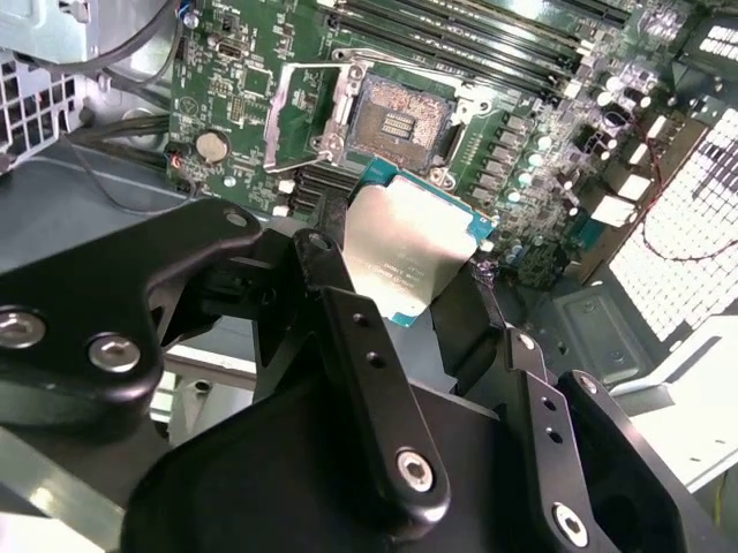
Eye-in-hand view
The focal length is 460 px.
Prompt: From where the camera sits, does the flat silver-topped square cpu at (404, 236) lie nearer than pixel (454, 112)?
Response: yes

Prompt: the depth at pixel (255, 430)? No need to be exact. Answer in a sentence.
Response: The z-distance from the camera to pixel (255, 430) is 66 mm.

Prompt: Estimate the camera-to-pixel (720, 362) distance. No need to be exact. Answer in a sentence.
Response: Along the camera's viewing axis, pixel (720, 362) is 221 mm out.

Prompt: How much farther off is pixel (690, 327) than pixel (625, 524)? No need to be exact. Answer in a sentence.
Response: The difference in camera distance, pixel (690, 327) minus pixel (625, 524), is 146 mm.

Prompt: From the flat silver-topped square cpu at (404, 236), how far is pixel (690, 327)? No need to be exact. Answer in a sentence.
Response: As the crow flies, the flat silver-topped square cpu at (404, 236) to pixel (690, 327) is 184 mm.

